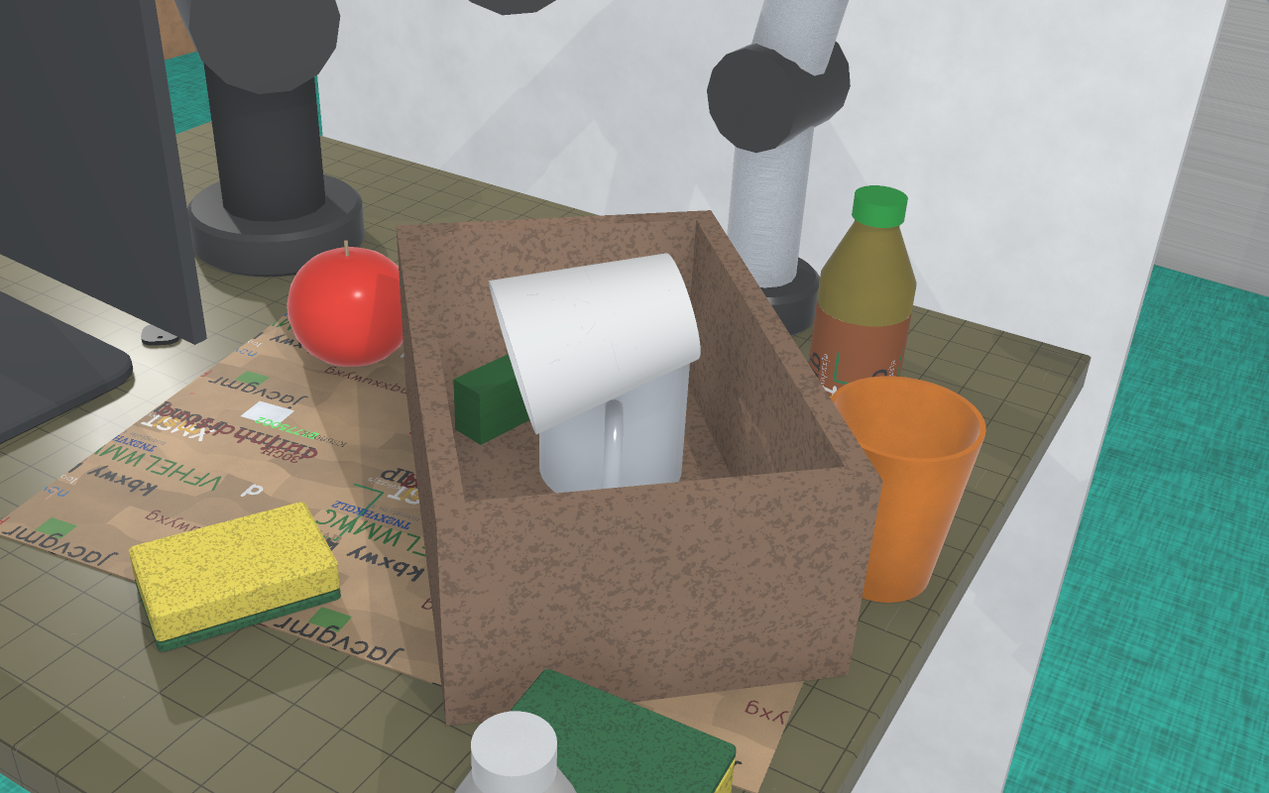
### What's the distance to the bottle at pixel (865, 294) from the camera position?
28.8 in

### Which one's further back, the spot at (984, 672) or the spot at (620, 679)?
The spot at (984, 672)

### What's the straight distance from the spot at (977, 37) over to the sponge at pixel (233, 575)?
27.4 in

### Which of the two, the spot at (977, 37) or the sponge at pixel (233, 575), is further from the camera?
The spot at (977, 37)

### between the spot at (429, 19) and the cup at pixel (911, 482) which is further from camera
The spot at (429, 19)

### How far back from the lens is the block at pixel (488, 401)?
30.9 in

